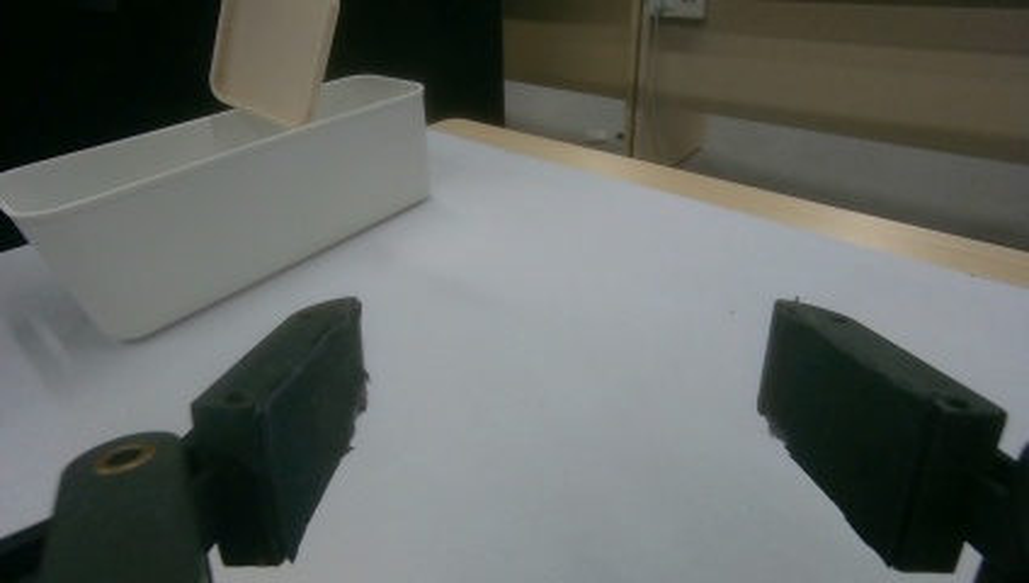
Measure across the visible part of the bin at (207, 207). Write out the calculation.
True size ≈ 24.8 cm
Edge pixels: (46, 261), (425, 158)
Size in the image = √((425 - 46)² + (261 - 158)²) = 393 px
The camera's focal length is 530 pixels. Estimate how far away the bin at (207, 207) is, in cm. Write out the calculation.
Depth = focal length · true size / size in the image = 530 · 24.8 / 393 = 33.4 cm
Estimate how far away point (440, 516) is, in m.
0.218
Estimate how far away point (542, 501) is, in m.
0.221
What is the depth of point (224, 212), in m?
0.328
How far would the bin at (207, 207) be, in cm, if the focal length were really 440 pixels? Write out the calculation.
Depth = focal length · true size / size in the image = 440 · 24.8 / 393 = 27.8 cm
